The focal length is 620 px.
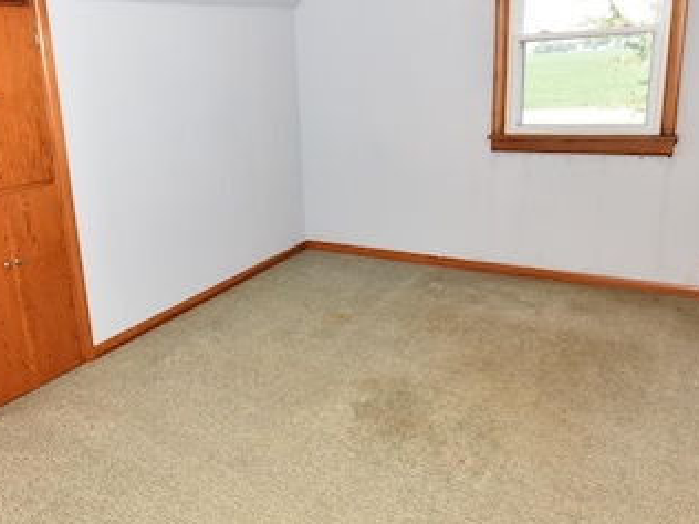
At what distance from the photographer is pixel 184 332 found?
3.35 meters

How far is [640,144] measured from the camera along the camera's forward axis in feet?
11.7

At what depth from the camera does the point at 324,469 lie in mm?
2281

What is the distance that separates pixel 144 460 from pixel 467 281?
238 cm

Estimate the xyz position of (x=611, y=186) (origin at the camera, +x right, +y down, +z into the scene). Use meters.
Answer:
(1.44, -0.44, 3.74)

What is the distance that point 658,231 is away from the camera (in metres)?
3.71

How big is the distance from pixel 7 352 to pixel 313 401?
4.59ft

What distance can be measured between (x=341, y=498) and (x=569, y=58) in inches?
108

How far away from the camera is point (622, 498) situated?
2.18m

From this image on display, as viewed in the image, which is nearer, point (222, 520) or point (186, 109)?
point (222, 520)

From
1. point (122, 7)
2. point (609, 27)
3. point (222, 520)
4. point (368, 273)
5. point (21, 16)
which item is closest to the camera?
point (222, 520)

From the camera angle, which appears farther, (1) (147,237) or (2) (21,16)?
(1) (147,237)

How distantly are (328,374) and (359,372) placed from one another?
5.7 inches

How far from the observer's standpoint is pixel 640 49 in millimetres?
3498

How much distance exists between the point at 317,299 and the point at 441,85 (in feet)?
5.12

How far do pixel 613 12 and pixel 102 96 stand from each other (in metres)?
2.74

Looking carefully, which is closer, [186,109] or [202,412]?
[202,412]

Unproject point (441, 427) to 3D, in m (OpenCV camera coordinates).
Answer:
(0.34, 0.64, 2.54)

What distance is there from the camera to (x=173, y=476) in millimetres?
2221

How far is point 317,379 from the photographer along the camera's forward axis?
2897 mm

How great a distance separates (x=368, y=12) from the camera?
4.04 metres

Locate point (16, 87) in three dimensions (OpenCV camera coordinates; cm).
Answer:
(-148, -78, 250)

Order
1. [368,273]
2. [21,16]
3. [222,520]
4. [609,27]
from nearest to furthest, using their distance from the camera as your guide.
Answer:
[222,520], [21,16], [609,27], [368,273]
